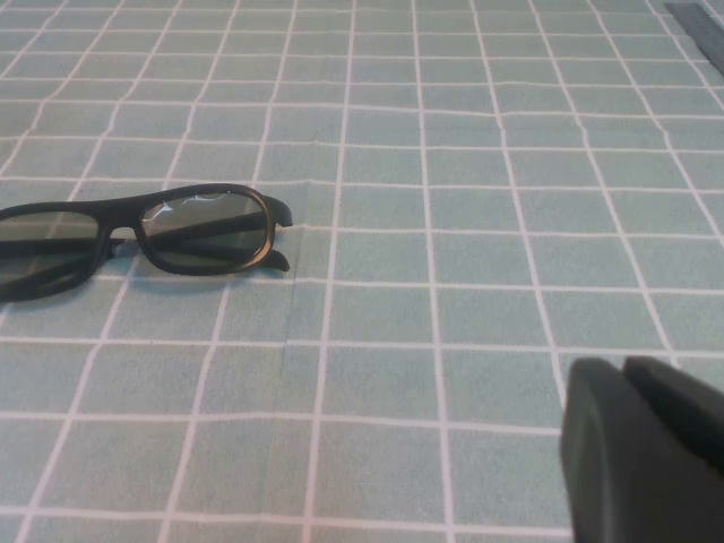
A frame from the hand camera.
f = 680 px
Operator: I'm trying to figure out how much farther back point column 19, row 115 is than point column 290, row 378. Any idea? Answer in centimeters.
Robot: 17.4 cm
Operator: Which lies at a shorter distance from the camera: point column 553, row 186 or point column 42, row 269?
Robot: Point column 42, row 269
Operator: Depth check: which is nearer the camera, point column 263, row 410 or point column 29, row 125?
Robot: Point column 263, row 410
